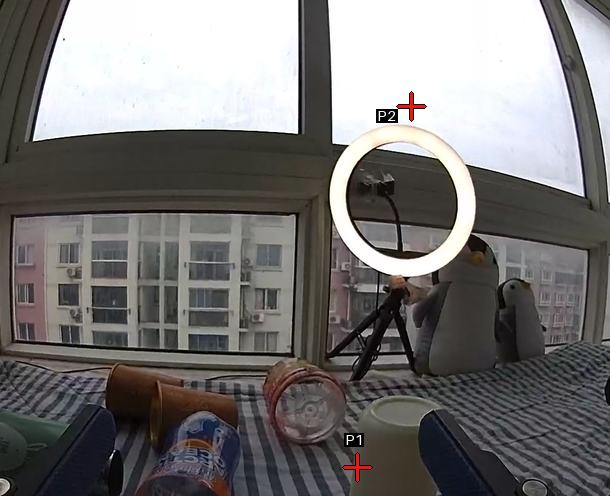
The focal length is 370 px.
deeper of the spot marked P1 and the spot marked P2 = The spot marked P2
